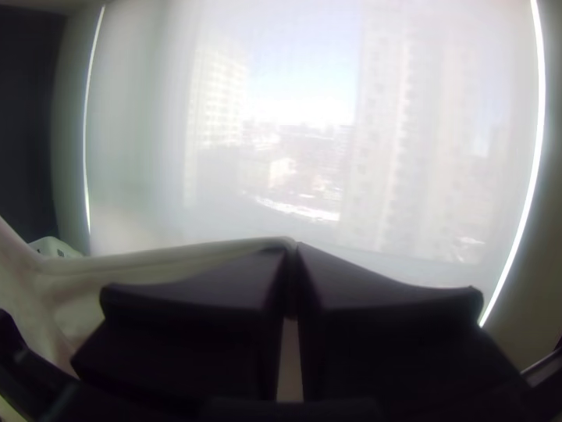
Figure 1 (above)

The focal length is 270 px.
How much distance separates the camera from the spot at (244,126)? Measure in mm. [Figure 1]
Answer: 807mm.
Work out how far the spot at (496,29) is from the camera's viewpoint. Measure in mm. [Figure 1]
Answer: 453mm.
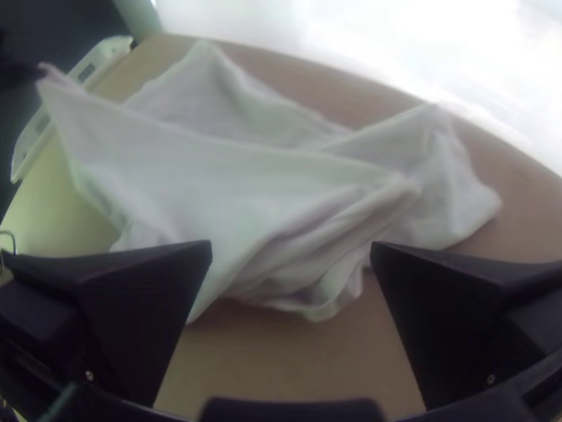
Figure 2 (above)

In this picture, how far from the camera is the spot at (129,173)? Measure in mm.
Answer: 292mm.
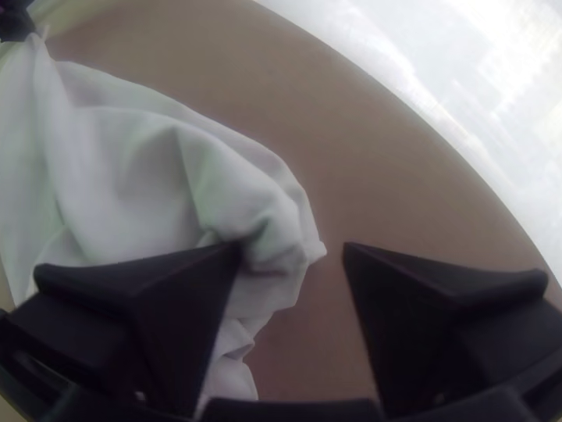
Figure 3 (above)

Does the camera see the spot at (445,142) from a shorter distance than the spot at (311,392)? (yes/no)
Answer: No.
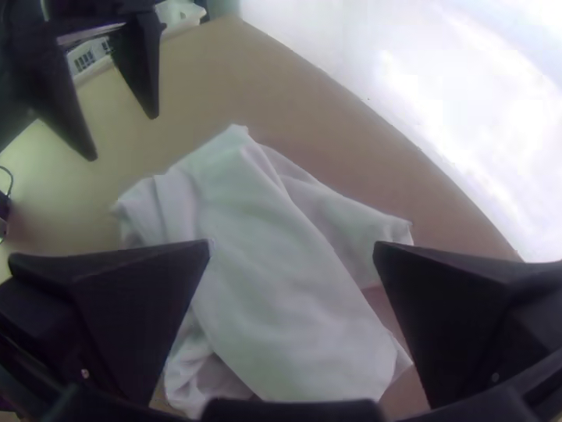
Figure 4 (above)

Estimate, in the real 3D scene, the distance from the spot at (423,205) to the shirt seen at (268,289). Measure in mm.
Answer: 203mm.
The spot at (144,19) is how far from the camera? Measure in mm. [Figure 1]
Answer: 814mm.
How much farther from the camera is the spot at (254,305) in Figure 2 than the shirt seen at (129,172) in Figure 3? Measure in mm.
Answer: 106mm.
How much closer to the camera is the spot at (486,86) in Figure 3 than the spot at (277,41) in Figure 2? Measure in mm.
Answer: 388mm.
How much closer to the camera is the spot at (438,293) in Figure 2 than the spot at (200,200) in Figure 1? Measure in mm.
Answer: 875mm.
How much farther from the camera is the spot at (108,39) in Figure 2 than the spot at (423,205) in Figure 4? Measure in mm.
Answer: 420mm.
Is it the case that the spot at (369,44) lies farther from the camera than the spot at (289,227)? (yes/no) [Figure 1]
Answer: No.
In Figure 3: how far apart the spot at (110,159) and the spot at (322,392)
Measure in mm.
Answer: 201mm.
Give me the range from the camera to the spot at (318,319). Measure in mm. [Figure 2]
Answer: 237mm.
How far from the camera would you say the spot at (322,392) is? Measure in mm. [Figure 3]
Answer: 137mm.
